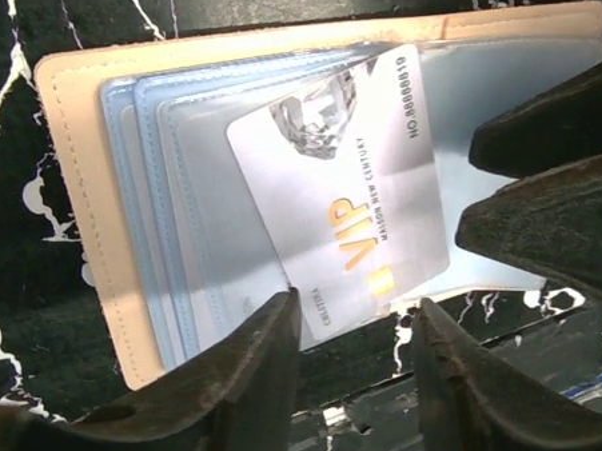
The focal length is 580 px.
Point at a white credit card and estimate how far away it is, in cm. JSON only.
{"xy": [334, 148], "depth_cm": 15.8}
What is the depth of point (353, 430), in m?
0.25
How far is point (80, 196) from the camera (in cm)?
13.9
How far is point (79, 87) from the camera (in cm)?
12.6
